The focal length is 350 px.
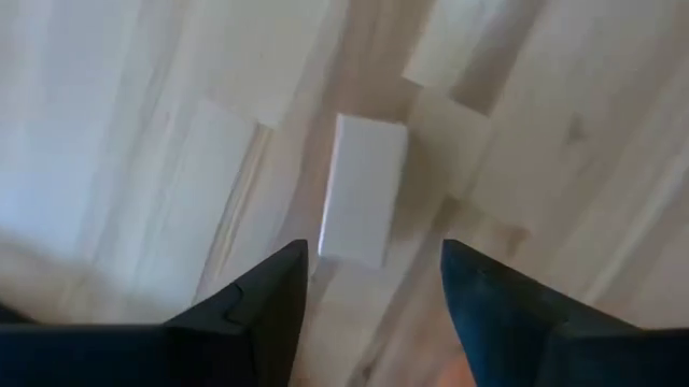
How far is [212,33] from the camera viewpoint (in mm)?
172

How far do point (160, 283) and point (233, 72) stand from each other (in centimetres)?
12.8

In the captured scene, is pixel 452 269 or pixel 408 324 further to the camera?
pixel 408 324

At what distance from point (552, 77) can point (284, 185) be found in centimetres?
13.7

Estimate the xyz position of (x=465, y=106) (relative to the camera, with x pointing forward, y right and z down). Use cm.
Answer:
(16.4, 5.6, -4.2)

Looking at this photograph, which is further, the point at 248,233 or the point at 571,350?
the point at 248,233

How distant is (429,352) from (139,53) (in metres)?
0.22

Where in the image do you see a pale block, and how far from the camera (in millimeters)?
[364, 204], 151 millimeters

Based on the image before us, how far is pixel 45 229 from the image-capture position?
206 mm

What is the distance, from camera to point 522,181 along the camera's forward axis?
167mm

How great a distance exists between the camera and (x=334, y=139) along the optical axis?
0.574 feet

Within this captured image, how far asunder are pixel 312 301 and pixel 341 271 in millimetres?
25

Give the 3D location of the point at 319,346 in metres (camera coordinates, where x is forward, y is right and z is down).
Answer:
(0.198, -0.016, 0.085)

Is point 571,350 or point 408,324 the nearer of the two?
point 571,350

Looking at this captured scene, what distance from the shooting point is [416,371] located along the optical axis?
19.3cm

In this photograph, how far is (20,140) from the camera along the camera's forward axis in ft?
0.65

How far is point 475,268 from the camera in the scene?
0.277 feet

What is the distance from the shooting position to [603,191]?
163 mm
